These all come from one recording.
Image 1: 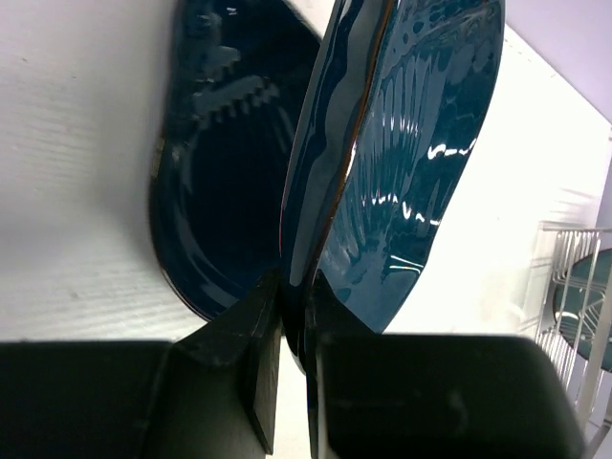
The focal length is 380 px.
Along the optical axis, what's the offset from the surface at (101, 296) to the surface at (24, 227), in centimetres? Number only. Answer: -2.6
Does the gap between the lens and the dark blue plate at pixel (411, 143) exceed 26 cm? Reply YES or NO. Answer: NO
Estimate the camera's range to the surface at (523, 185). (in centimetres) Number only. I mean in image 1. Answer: 49.5
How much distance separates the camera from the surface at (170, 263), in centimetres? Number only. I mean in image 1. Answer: 19.1
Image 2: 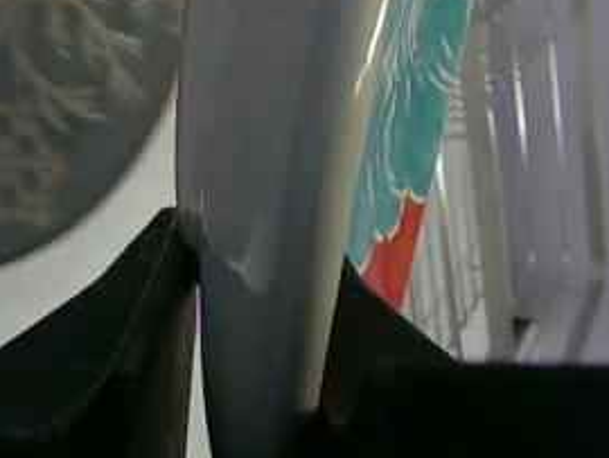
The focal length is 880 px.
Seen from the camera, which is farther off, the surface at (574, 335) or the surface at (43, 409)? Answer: surface at (574, 335)
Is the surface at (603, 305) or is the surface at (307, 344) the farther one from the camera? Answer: surface at (603, 305)
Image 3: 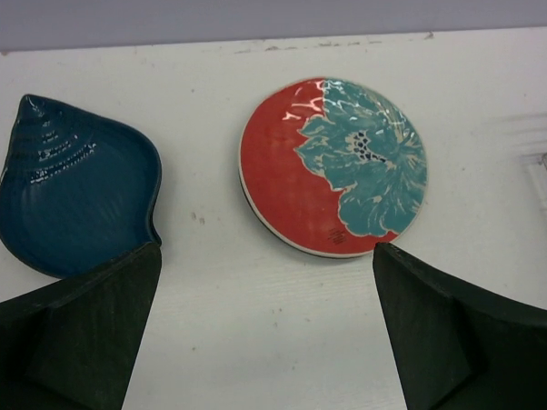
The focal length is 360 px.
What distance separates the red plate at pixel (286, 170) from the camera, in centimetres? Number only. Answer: 39.0
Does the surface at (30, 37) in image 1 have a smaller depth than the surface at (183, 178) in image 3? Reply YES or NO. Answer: YES
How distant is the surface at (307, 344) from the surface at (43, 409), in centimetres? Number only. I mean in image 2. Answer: 2.9
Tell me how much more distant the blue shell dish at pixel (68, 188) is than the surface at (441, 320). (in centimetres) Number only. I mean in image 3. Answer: 26.1
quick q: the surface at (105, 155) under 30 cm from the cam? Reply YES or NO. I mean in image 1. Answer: YES
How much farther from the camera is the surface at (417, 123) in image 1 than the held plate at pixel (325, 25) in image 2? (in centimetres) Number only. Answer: 10.5
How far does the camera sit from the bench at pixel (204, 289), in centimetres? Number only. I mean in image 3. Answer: 36.7
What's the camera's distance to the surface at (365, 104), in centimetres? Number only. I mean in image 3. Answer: 42.2
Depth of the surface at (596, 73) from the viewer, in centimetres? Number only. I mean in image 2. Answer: 85.7
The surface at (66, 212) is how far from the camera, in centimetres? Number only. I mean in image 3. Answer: 34.1
